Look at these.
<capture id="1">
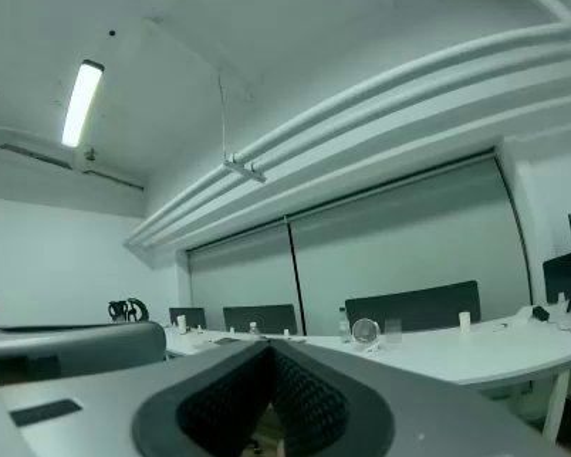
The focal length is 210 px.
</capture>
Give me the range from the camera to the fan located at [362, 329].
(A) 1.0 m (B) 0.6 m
(A)
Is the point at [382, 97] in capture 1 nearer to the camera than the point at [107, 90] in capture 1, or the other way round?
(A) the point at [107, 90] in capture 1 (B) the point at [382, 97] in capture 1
(B)
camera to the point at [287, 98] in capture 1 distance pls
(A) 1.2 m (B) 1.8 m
(B)
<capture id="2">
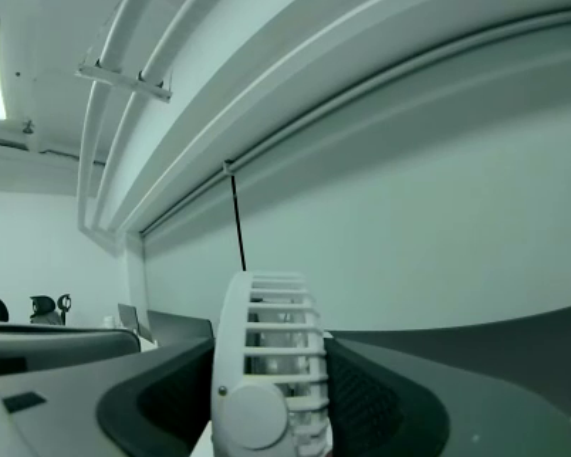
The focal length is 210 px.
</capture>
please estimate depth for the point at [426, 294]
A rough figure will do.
0.6 m
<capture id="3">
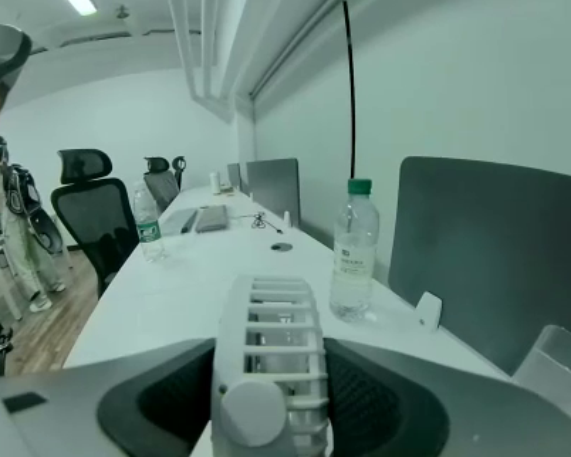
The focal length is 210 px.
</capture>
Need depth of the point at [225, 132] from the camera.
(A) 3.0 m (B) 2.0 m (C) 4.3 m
(A)
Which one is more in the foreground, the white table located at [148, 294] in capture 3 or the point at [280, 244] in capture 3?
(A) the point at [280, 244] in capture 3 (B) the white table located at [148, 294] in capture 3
(B)
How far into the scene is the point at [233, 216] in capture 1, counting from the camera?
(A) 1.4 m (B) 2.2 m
(B)
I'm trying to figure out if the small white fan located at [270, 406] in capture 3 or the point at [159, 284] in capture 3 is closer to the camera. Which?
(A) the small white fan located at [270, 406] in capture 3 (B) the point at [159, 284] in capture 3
(A)
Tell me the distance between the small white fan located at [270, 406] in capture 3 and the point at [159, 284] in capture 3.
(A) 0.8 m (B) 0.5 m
(B)
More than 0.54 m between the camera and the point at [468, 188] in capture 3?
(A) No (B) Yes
(A)
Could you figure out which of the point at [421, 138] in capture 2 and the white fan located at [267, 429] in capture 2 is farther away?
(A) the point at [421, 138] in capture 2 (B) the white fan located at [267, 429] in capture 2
(A)
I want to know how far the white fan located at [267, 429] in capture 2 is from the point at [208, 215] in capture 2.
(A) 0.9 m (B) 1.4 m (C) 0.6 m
(B)
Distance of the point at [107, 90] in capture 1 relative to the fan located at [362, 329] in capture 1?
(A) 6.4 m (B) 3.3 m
(B)
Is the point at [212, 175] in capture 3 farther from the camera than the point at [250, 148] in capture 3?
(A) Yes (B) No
(B)
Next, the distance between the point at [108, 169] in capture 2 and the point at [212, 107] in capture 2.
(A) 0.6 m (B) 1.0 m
(B)
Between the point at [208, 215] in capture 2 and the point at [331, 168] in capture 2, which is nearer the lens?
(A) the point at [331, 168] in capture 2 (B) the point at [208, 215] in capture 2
(A)
